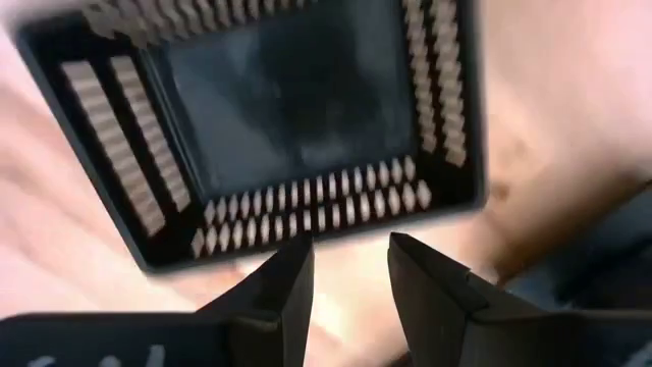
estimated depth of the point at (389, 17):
16 cm
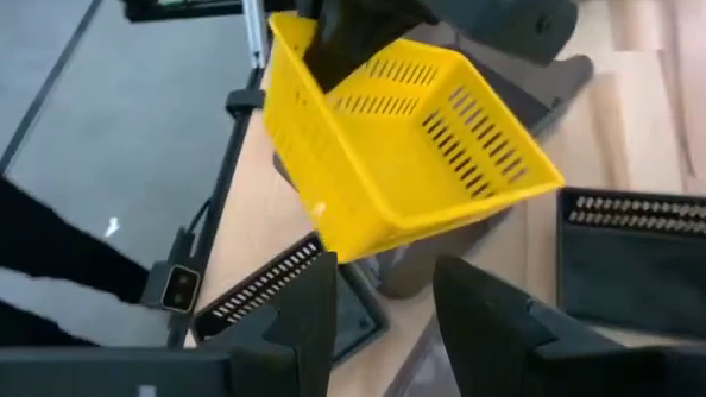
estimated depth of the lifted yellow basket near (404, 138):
27 cm
